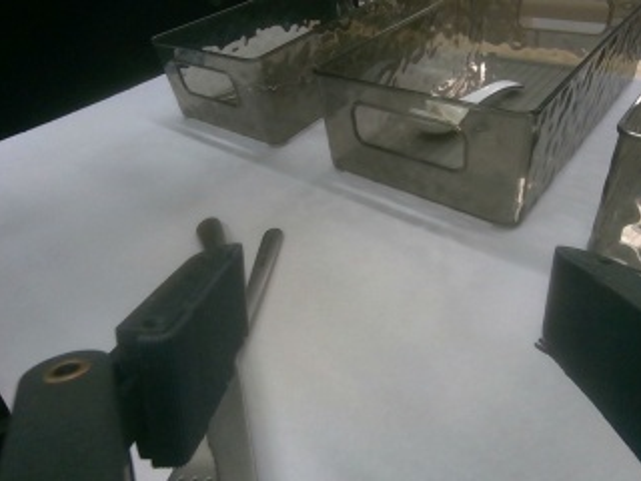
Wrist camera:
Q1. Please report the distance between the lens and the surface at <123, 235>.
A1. 32.2 cm

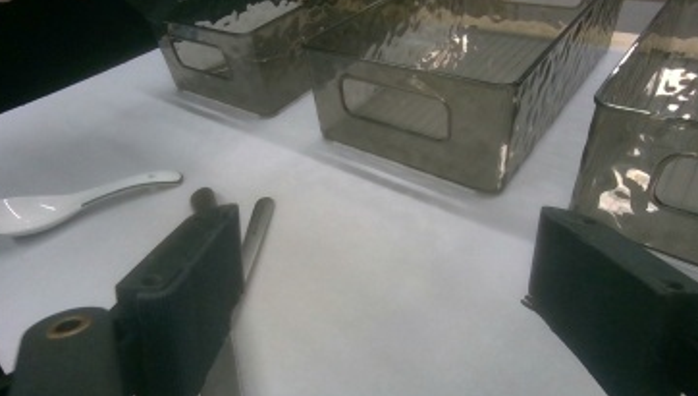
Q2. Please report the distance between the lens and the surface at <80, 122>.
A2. 41.5 cm

